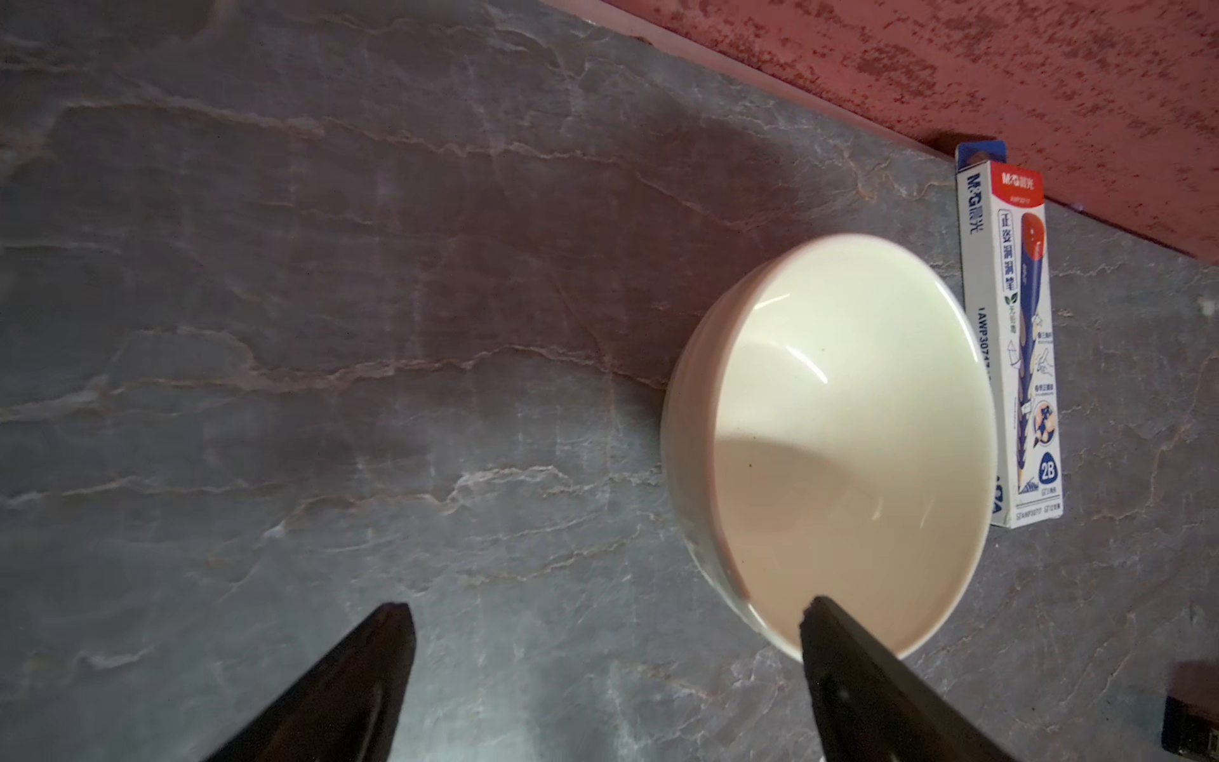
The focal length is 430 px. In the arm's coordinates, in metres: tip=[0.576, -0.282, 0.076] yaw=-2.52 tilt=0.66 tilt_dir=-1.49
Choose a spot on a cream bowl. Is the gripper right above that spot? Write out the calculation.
Cream bowl: at (851, 434)
Spot straight below the gripper: (543, 546)
Error right in the image ≈ 0.115 m
Error up in the image ≈ 0.036 m
Image right, in the arm's axes = (cos(yaw), sin(yaw)) = (cos(-2.52), sin(-2.52)) = (-0.813, -0.582)
Image up, in the arm's axes = (-sin(yaw), cos(yaw)) = (0.582, -0.813)
Move = error right * image right + error up * image up = 0.115 * (-0.813, -0.582) + 0.036 * (0.582, -0.813) = (-0.073, -0.096) m
Target = tip + move = (0.576, -0.282) + (-0.073, -0.096) = (0.503, -0.378) m
Length of the move = sqrt((-0.073)^2 + (-0.096)^2) = 0.121 m
Lined up (within 0.02 m)? 0.121 >= 0.02, so no
